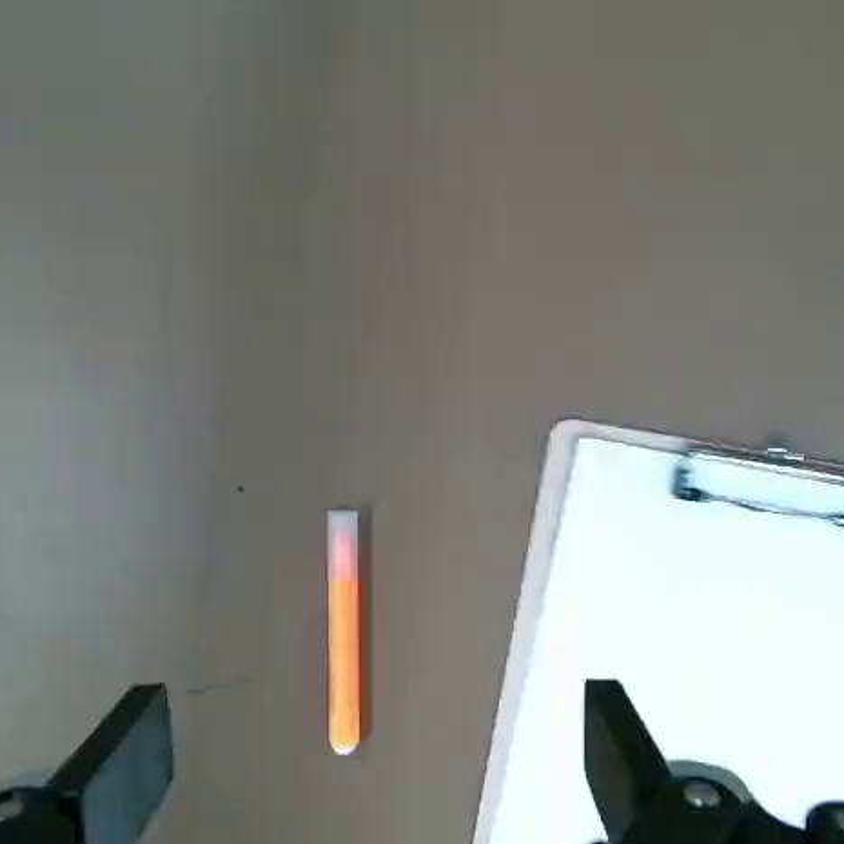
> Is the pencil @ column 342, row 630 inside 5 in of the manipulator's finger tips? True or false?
False.
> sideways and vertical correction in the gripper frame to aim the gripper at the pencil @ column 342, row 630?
Left by 1.4 in, then down by 2.9 in.
